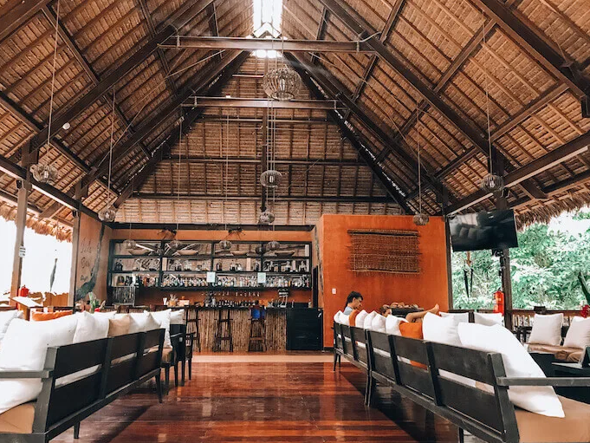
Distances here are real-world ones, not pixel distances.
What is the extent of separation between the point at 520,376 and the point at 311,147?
35.8 feet

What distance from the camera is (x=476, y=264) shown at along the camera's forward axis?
16.0 metres

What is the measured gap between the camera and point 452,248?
1070cm

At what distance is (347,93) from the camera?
1092cm

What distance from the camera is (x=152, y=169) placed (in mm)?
12743

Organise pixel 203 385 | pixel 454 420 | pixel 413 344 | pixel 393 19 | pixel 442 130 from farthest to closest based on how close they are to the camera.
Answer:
pixel 442 130, pixel 393 19, pixel 203 385, pixel 413 344, pixel 454 420

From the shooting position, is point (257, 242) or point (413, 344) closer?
point (413, 344)

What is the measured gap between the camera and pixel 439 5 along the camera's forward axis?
687 centimetres

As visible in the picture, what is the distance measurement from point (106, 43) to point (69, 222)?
5.43 meters

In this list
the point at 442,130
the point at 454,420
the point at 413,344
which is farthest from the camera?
the point at 442,130

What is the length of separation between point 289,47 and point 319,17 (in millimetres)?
1246

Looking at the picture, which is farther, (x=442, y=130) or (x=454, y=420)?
(x=442, y=130)

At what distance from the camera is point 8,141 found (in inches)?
303

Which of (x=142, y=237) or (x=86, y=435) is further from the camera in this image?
(x=142, y=237)

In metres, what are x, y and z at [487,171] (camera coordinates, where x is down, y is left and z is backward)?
(-0.99, -3.80, -9.54)

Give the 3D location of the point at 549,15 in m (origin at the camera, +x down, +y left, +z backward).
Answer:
(-2.51, -3.11, -5.93)

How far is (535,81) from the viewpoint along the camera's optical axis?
692 cm

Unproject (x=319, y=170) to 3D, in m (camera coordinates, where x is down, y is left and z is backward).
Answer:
(-1.40, -0.66, -13.19)

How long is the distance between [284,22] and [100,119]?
4285 mm

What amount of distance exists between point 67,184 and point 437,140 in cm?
789

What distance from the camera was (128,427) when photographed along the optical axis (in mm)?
3499

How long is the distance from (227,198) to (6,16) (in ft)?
25.9

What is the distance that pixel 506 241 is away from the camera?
925 centimetres
